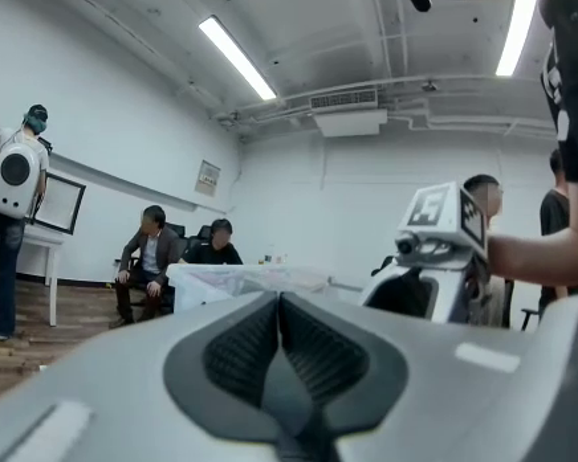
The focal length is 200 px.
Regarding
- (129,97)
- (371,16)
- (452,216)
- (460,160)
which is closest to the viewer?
(452,216)

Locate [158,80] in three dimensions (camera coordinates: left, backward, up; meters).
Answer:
(1.875, -1.994, 2.097)

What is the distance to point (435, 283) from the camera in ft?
0.559

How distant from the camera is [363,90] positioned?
1.969 metres

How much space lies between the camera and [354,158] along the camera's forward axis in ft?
9.651

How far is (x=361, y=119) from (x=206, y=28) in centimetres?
212.3

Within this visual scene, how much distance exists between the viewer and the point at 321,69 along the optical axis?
2.165 metres

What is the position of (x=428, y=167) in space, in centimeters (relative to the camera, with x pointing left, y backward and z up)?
(-203.5, -248.8, 83.6)

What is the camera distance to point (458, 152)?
2308 mm

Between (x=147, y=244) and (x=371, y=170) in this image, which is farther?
(x=371, y=170)

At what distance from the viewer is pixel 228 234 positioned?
1.791 m

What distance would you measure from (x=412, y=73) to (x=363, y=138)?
4.027ft

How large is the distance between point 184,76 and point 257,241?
9.171 ft

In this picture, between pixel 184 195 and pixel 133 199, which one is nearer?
pixel 133 199

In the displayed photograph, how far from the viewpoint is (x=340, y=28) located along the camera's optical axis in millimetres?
1510

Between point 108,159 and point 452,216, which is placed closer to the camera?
point 452,216

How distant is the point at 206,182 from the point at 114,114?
69.49 inches

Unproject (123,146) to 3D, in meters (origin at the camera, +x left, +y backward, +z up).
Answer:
(2.105, -1.911, 1.000)

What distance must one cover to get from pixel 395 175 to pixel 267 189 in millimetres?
2118

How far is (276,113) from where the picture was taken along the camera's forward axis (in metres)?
2.843

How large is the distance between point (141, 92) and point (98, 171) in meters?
1.218

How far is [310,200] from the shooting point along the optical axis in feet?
10.362

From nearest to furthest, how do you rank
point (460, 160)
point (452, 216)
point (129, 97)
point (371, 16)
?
point (452, 216) → point (371, 16) → point (129, 97) → point (460, 160)
